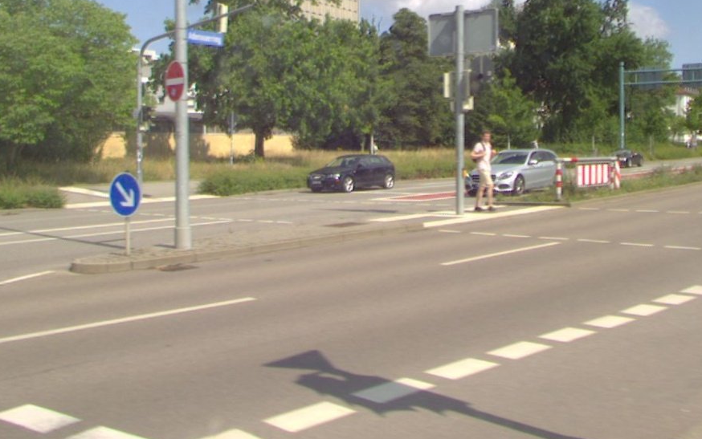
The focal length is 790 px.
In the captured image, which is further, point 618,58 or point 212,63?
point 618,58

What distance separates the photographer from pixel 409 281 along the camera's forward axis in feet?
30.4

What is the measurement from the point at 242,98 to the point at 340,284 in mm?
32863

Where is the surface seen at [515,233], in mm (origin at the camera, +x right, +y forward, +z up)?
(2922, 14234, -221)

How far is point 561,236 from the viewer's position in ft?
44.2

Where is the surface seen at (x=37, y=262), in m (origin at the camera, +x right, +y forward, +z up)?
(-4.59, 11.54, -0.59)

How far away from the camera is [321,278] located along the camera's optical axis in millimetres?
9532

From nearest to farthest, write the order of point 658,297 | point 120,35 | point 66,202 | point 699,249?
point 658,297
point 699,249
point 66,202
point 120,35

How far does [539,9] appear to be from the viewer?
75.7 meters

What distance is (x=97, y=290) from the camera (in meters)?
8.83

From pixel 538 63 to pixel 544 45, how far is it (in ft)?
11.0

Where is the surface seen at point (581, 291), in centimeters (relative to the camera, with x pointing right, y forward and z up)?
(241, 842, -72)

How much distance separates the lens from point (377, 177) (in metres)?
31.3

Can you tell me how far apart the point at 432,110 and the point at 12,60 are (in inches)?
1404

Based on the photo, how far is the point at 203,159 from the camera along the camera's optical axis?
46.2m

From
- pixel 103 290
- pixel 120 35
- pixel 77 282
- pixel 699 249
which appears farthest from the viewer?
pixel 120 35

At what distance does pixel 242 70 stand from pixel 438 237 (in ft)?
95.6

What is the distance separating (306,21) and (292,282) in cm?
3875

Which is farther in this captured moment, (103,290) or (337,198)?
(337,198)

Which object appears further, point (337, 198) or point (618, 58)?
point (618, 58)

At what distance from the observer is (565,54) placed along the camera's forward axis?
242 ft

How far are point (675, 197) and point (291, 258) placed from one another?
578 inches

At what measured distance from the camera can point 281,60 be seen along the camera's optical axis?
43359 mm
